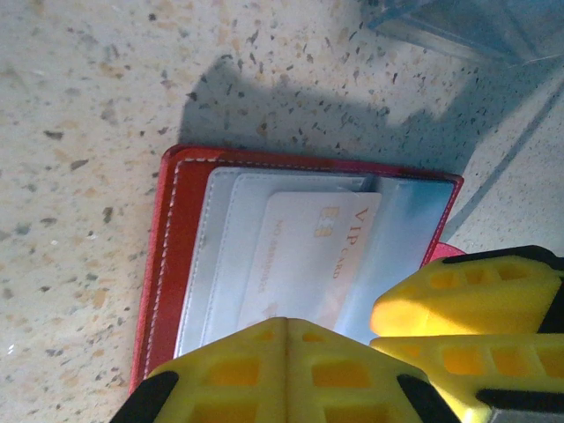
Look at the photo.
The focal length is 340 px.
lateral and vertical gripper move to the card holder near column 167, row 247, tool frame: 3.2cm left / 2.3cm up
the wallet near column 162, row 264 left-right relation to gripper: left
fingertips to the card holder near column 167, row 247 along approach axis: 0.8cm
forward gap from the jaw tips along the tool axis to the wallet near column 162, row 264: 0.7cm
